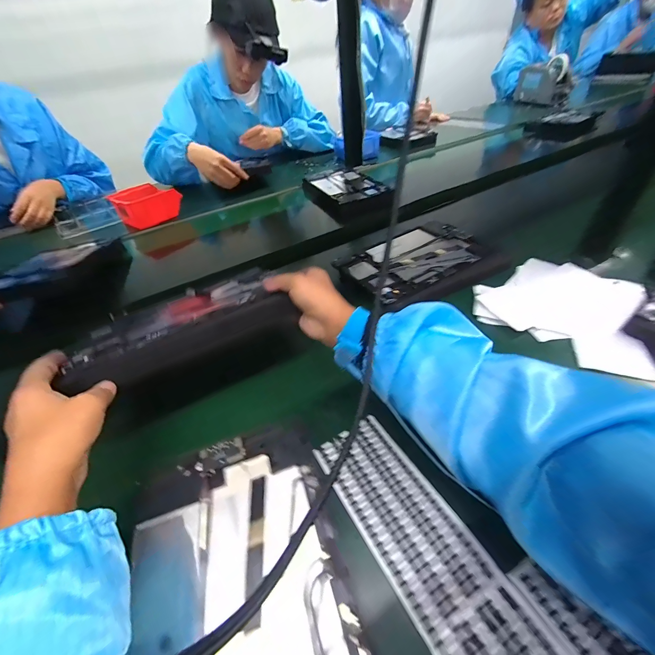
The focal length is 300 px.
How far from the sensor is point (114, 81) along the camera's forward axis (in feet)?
5.135

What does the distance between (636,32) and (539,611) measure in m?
2.704

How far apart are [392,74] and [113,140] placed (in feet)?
5.204

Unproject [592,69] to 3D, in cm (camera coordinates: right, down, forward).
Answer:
(137.8, -134.2, 158.7)

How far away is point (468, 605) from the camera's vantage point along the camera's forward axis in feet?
0.685

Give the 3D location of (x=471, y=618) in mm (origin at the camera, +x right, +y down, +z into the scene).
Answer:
(96, 195, 204)

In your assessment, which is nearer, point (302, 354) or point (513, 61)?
point (302, 354)

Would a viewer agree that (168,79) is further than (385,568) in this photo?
Yes

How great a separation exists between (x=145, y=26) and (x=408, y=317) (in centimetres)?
201.5

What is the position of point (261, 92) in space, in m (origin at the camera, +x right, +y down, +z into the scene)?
(-0.209, -0.745, 0.964)

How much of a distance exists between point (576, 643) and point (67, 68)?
2.423 m

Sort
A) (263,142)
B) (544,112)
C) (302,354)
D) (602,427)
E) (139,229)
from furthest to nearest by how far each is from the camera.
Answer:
1. (544,112)
2. (263,142)
3. (139,229)
4. (302,354)
5. (602,427)

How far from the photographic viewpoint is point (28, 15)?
50.95 inches

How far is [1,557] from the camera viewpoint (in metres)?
0.155

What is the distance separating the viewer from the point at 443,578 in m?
0.220

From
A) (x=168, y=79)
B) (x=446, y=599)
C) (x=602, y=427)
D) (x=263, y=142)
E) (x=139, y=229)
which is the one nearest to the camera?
(x=602, y=427)

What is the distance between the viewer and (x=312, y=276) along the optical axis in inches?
12.06

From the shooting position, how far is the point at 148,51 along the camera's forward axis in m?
1.492

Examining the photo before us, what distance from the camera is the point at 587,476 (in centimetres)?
17.3

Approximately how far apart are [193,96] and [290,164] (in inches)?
12.98

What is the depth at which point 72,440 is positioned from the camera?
0.201m

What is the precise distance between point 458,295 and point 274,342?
0.877ft

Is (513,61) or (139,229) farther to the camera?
(513,61)
